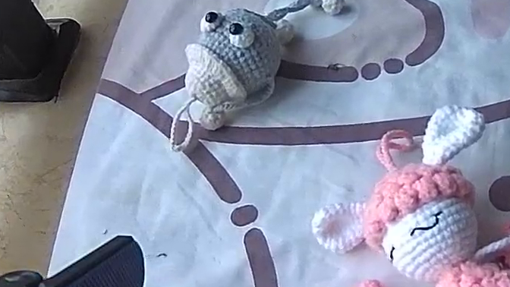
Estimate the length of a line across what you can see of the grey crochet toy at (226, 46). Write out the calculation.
Real span ≈ 5.6 cm
Endpoints: (200, 24), (273, 86)
Span in the image = sqrt((273 - 200)^2 + (86 - 24)^2) = 96 px
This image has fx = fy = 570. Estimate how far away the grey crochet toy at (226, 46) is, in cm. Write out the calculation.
Distance = focal length * real span / span in the image = 570 * 5.6 / 96 = 33.2 cm
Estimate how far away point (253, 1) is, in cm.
38.7
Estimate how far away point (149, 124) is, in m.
0.35
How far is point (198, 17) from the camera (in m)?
0.39
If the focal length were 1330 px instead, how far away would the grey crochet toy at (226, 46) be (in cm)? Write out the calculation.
Distance = focal length * real span / span in the image = 1330 * 5.6 / 96 = 77.6 cm
